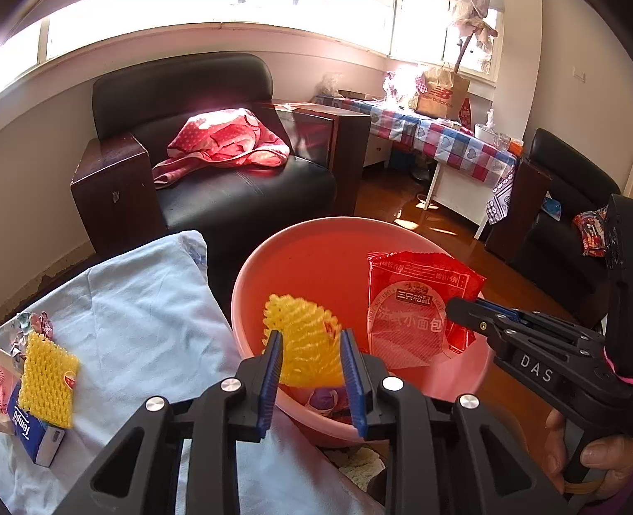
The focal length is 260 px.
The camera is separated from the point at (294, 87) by 1.37 m.
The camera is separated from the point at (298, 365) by 0.14 m.
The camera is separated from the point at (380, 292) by 0.19 m.
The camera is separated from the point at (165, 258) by 0.25 m.
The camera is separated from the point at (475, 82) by 1.29 m.
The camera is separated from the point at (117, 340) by 0.18 m.
